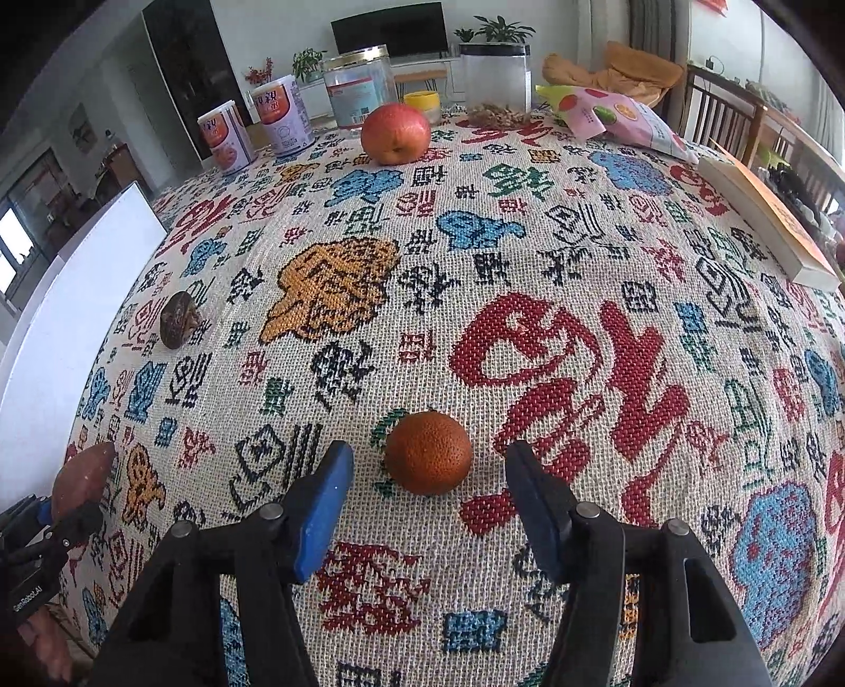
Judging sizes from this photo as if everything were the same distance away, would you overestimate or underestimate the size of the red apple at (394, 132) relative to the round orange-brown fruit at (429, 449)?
underestimate
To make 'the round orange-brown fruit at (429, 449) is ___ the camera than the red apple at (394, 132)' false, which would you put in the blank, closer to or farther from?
farther from
